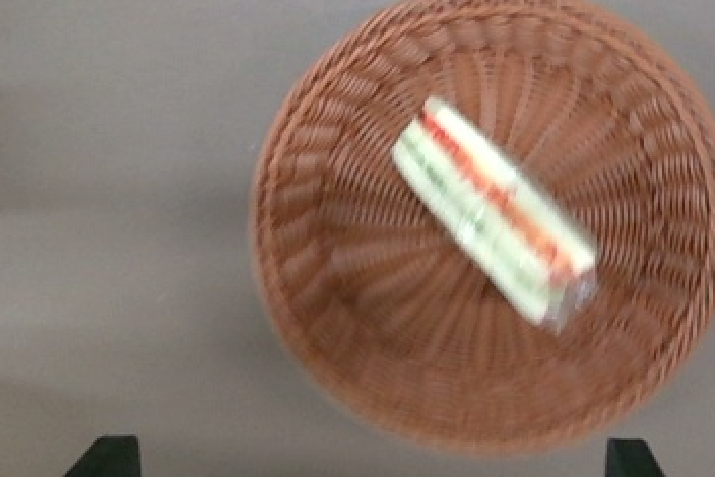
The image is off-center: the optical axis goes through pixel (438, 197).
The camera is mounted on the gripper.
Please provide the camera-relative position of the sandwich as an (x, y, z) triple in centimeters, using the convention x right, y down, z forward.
(3.2, 0.8, 43.4)

